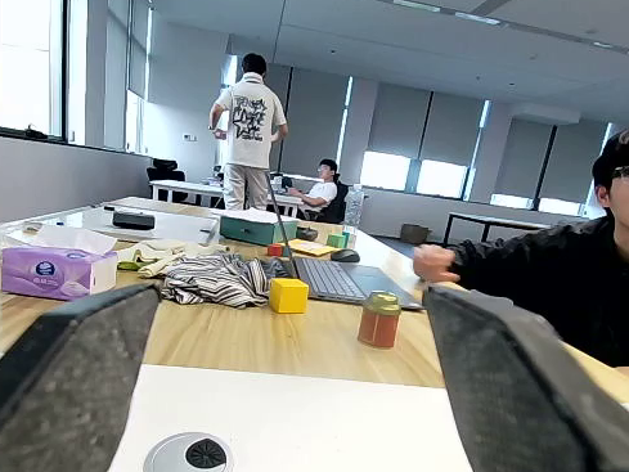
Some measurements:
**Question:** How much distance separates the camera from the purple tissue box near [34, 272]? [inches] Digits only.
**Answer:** 20.7

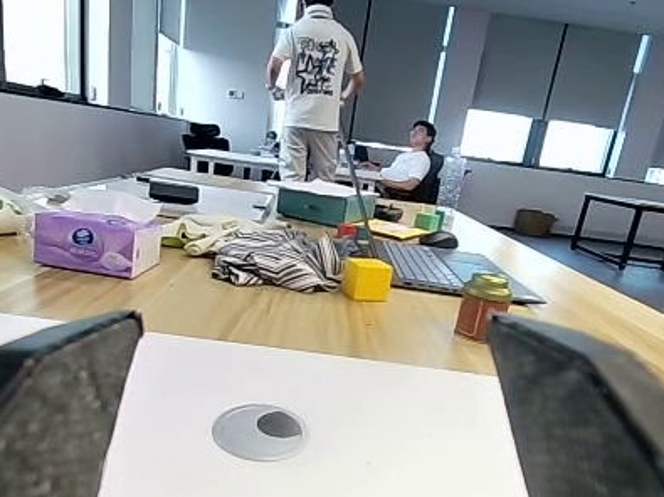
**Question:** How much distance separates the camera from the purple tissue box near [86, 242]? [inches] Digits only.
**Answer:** 22.0

